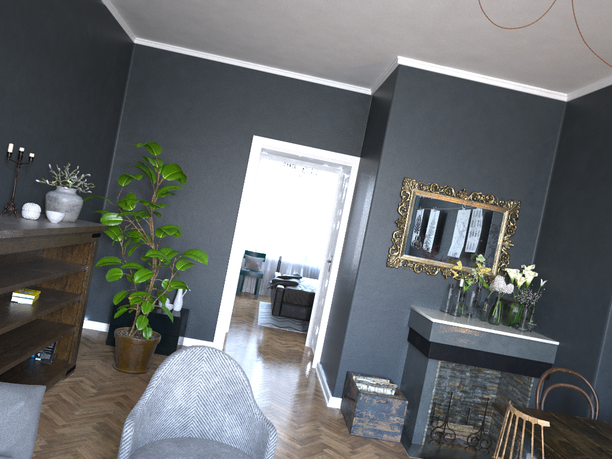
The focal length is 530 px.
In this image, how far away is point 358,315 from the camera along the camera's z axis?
14.8 feet

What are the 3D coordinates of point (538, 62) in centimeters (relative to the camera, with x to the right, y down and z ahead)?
(174, -131, 396)

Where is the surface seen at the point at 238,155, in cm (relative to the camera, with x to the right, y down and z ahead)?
(-70, -86, 550)

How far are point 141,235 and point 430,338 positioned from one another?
246cm

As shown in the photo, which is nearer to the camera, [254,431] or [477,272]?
[254,431]

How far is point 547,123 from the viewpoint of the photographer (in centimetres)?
457

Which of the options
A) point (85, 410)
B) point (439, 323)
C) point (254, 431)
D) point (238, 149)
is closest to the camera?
point (254, 431)

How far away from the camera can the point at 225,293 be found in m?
5.51

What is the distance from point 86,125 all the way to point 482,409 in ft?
13.7

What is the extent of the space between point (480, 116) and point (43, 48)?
3.39 meters

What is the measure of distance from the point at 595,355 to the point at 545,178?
1.66 meters

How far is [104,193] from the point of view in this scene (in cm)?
538

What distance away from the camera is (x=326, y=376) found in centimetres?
505

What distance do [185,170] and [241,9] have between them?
1905 mm

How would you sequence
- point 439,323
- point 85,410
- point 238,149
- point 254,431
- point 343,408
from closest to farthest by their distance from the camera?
point 254,431 → point 85,410 → point 439,323 → point 343,408 → point 238,149

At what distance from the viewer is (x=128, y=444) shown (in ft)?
6.82

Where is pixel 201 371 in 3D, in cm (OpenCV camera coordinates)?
(-49, 62, 247)

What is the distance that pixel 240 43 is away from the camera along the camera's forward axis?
4.91 meters

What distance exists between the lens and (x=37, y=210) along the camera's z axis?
10.8 ft

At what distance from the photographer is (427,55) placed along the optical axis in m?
4.27

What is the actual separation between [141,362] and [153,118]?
2497 mm

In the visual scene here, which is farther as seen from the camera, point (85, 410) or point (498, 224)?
point (498, 224)

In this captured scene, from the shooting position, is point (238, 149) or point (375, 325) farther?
point (238, 149)
